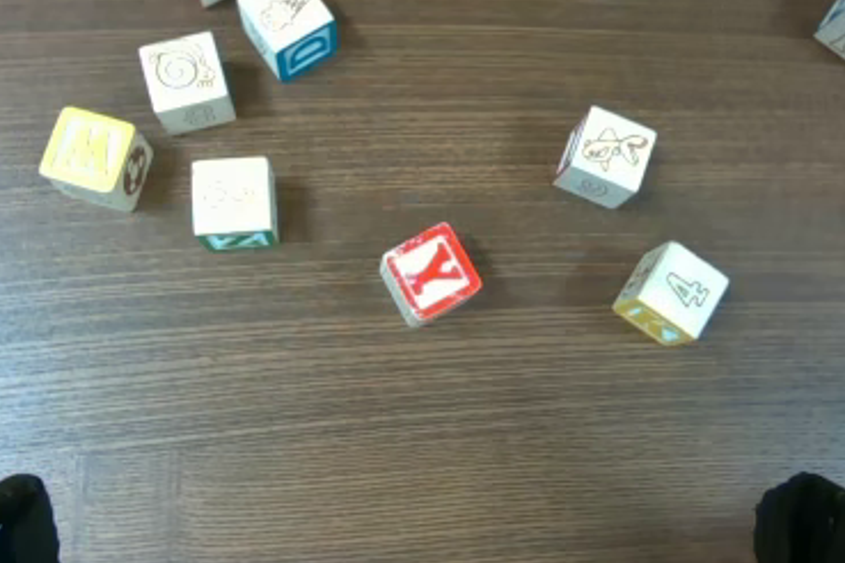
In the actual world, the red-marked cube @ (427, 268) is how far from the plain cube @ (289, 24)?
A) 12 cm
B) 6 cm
A) 12 cm
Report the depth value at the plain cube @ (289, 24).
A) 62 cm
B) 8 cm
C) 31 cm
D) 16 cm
C) 31 cm
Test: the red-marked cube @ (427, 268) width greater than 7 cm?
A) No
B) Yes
A) No
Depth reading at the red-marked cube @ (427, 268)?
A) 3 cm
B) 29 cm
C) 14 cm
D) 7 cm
B) 29 cm
